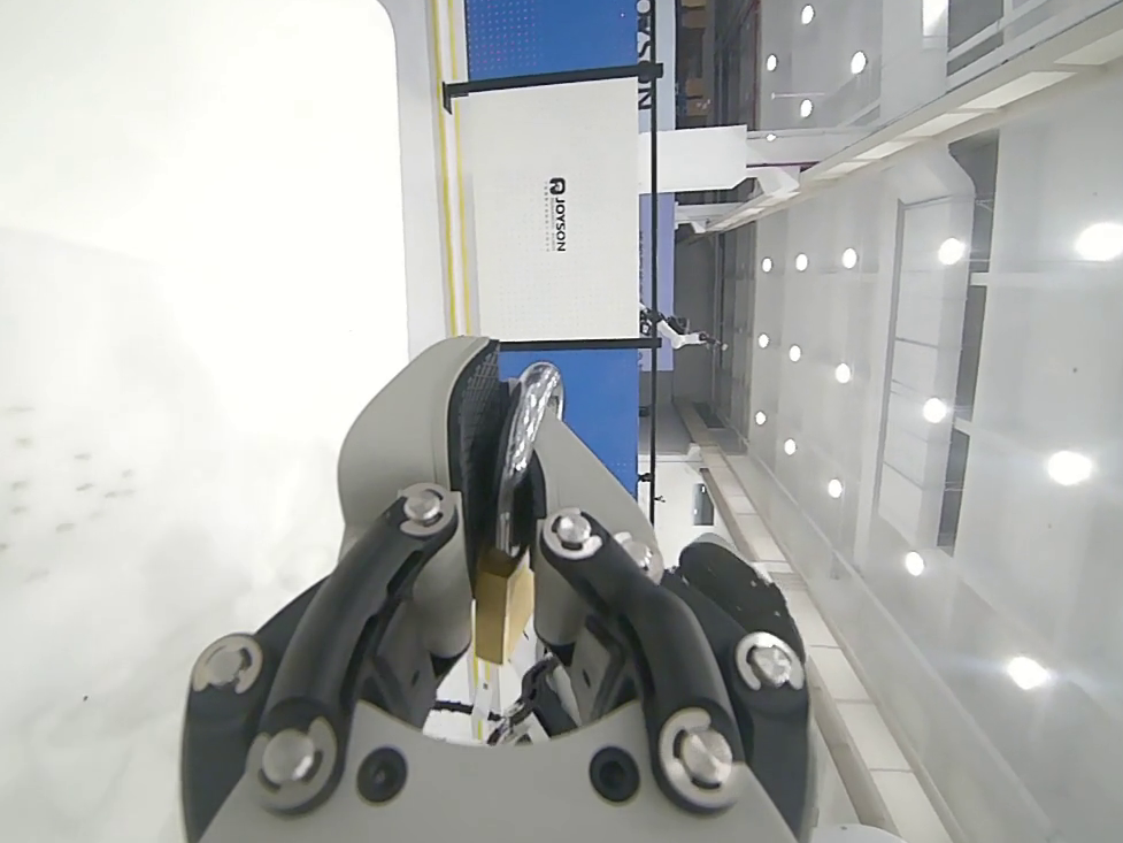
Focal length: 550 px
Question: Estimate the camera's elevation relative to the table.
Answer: 23.2 centimeters

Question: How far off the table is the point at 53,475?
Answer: 0.0 centimeters

